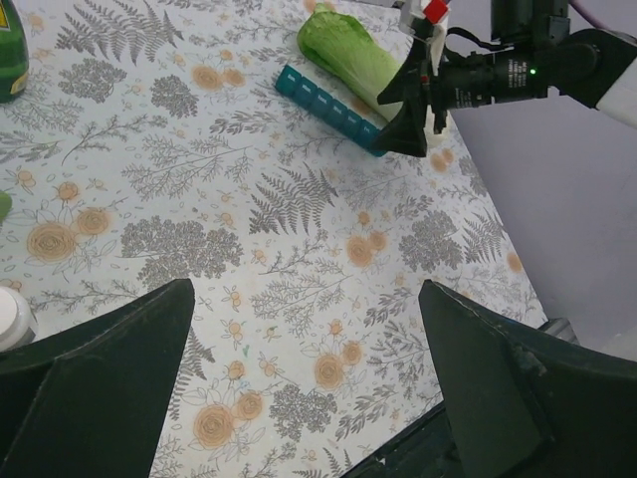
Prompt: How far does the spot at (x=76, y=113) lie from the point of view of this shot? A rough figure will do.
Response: 0.42 m

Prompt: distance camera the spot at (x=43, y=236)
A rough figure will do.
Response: 0.37 m

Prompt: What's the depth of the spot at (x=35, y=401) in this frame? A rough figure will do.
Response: 0.07 m

